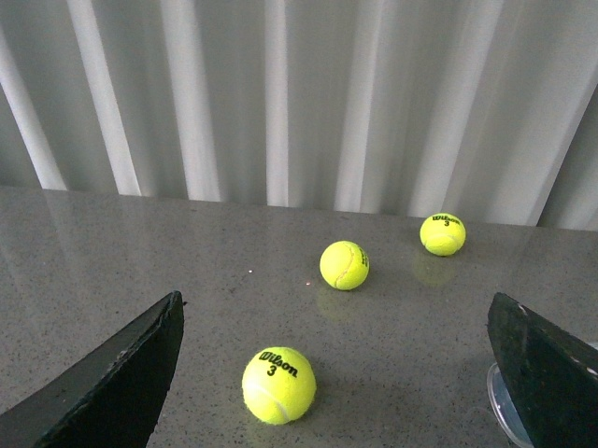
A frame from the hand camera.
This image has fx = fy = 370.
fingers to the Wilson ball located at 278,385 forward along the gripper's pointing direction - 5.4 inches
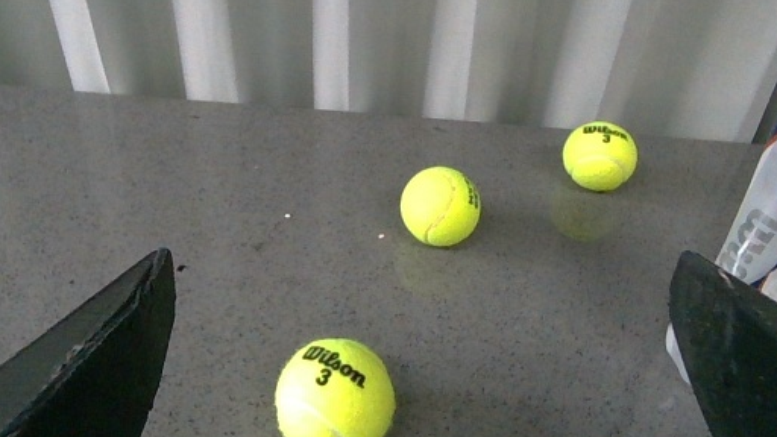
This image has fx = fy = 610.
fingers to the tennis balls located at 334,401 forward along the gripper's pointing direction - 5.4 inches
